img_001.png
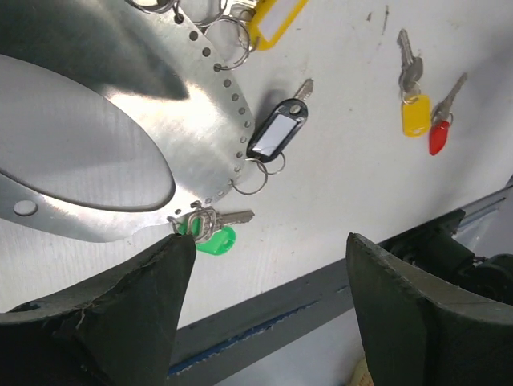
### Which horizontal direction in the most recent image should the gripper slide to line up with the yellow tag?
right

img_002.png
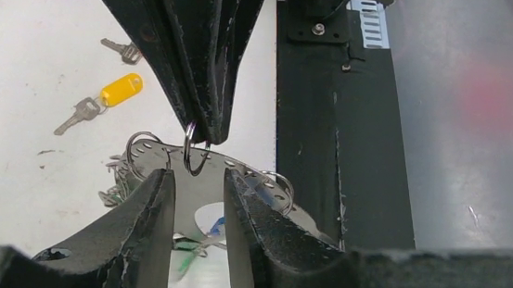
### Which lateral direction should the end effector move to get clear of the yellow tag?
right

